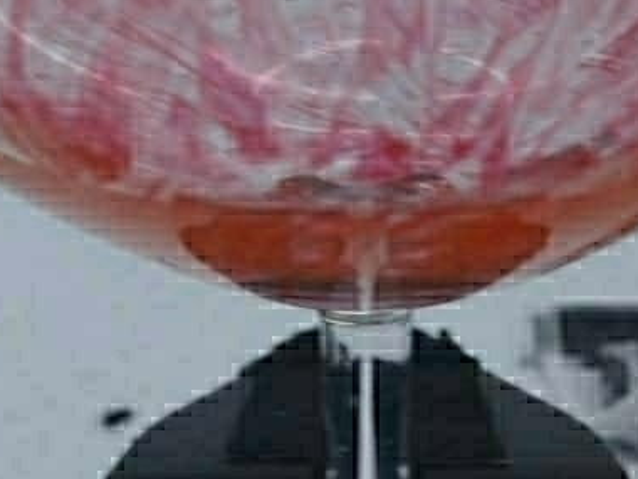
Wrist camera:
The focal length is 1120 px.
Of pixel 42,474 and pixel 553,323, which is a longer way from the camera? pixel 553,323
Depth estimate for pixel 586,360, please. 285 mm
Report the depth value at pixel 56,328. 297 mm
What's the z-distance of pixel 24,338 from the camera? 292 mm
